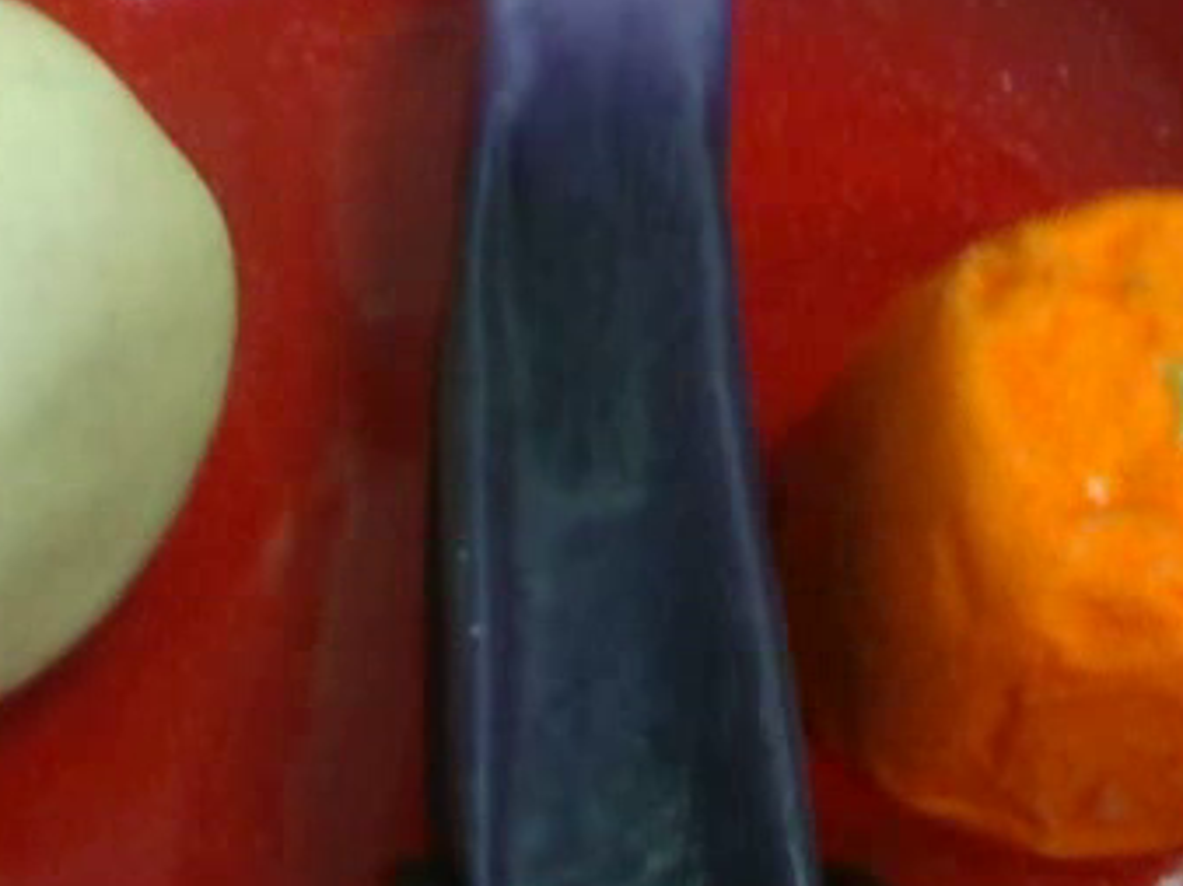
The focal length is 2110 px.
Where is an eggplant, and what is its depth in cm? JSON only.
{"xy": [628, 807], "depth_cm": 17.4}
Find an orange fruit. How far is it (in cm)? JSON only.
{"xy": [1097, 499], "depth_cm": 18.7}
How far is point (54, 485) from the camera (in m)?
0.207
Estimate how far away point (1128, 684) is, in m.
0.189
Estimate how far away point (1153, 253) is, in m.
0.196
